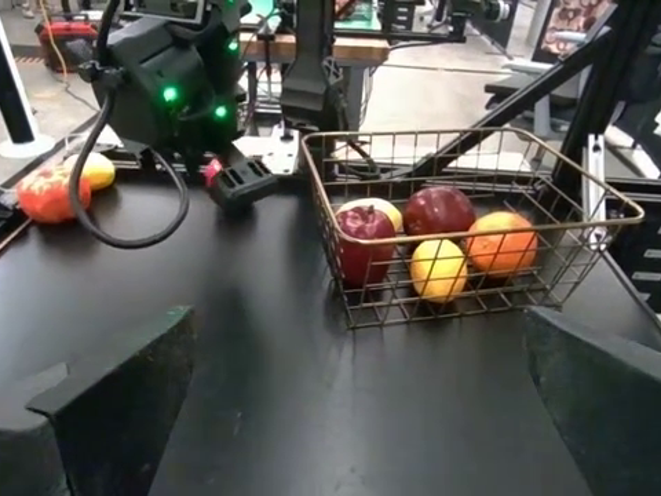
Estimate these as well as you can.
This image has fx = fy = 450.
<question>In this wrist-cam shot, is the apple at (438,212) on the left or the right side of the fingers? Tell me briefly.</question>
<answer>It's right for the apple at (438,212).</answer>
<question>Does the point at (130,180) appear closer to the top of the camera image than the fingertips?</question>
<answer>Yes.</answer>
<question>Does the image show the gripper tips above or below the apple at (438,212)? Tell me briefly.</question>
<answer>In the image, the gripper tips are below the apple at (438,212).</answer>
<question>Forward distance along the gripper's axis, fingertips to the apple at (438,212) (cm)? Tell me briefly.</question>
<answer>The apple at (438,212) is 37.9 centimetres ahead.</answer>
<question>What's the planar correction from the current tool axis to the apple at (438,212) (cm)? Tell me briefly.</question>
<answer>Go 11.4 centimetres right and 7.1 centimetres down.</answer>
